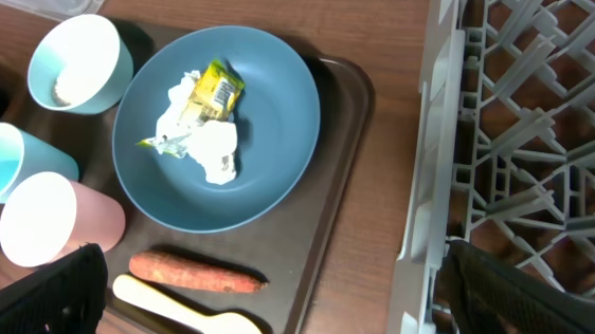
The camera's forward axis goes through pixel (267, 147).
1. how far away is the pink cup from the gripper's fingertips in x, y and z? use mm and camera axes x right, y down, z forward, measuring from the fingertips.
(-173, 23, 191)
